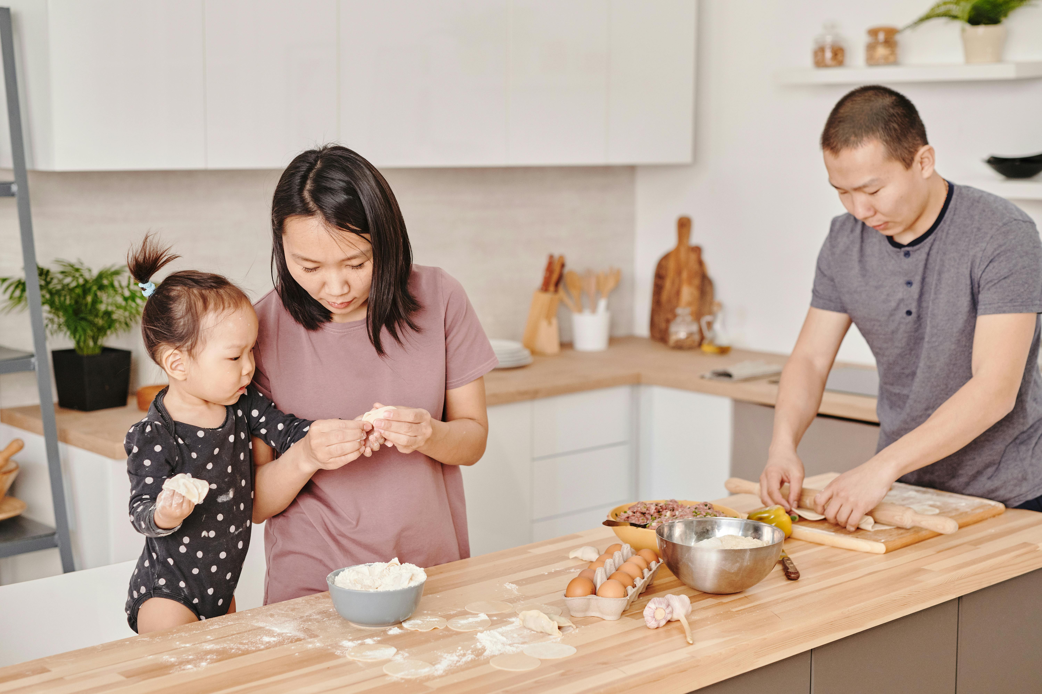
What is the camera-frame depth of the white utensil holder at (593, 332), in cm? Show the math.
Edge pixels: (600, 308), (600, 350)
True size across the line of sight ≈ 15.8 cm
Size in pixels = 350 - 308 = 42 px
Focal length ≈ 1040 px
Depth = focal length * true size / size in pixels = 1040 * 15.8 / 42 = 391.2 cm
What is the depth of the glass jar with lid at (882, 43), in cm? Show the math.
Edge pixels: (882, 26), (882, 65)
True size across the line of sight ≈ 12.3 cm
Size in pixels = 65 - 26 = 39 px
Depth = focal length * true size / size in pixels = 1040 * 12.3 / 39 = 328.0 cm
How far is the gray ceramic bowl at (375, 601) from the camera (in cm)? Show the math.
Edge pixels: (326, 581), (421, 596)
True size across the line of sight ≈ 12.9 cm
Size in pixels = sqrt((421 - 326)^2 + (596 - 581)^2) = 96 px
Depth = focal length * true size / size in pixels = 1040 * 12.9 / 96 = 139.8 cm
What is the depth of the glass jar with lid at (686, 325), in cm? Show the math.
Edge pixels: (684, 306), (684, 349)
True size across the line of sight ≈ 15.9 cm
Size in pixels = 349 - 306 = 43 px
Depth = focal length * true size / size in pixels = 1040 * 15.9 / 43 = 384.6 cm
